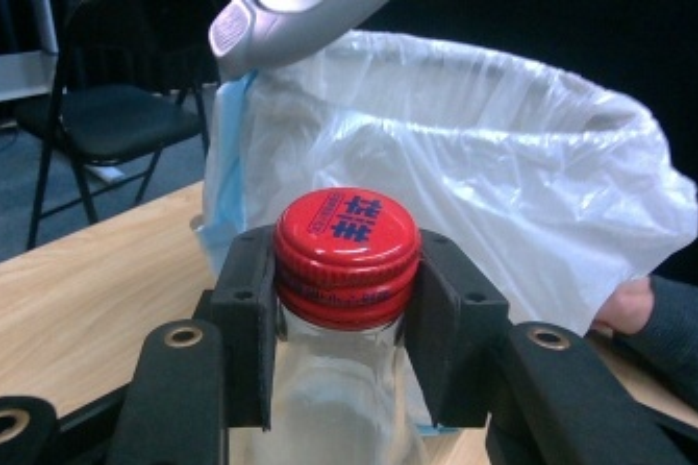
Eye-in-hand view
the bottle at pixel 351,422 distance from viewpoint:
0.09 m
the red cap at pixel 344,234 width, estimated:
0.03 m
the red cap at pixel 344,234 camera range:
0.09 m
